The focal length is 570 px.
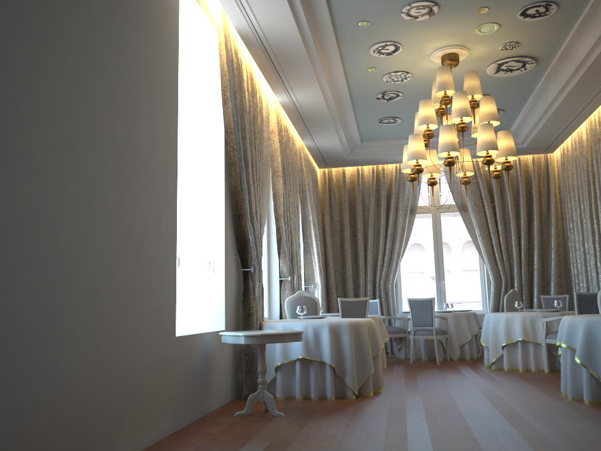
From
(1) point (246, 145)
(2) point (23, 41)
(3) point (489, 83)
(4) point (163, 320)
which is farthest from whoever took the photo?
(3) point (489, 83)

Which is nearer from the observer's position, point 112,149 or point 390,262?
point 112,149

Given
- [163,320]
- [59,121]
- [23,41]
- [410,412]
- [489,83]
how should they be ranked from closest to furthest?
[23,41], [59,121], [163,320], [410,412], [489,83]

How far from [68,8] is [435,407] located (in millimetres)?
4627

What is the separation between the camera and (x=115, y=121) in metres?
3.89

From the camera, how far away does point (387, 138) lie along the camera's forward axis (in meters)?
11.5

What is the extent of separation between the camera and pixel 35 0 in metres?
3.05

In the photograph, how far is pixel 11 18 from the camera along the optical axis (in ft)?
9.34

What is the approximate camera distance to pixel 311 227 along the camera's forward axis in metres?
11.0

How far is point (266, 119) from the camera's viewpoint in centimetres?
814

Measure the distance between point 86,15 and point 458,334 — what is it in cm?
860

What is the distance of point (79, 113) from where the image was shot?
344cm

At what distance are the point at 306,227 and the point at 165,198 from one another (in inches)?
260

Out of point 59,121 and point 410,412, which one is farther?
point 410,412

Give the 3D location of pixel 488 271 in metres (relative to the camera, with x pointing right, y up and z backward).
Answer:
(3.97, -0.96, -12.03)

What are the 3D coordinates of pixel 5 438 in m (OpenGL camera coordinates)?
(-1.40, -1.01, -2.68)

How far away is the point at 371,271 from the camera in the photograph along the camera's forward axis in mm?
12132

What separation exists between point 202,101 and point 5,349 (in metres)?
4.32

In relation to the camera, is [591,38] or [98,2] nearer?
[98,2]

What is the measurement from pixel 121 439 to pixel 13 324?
4.54 feet

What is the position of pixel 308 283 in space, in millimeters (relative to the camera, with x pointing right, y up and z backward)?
(166, -1169, -11361)

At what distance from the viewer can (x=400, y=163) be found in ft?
40.7

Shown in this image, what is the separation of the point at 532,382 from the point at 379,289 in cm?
520
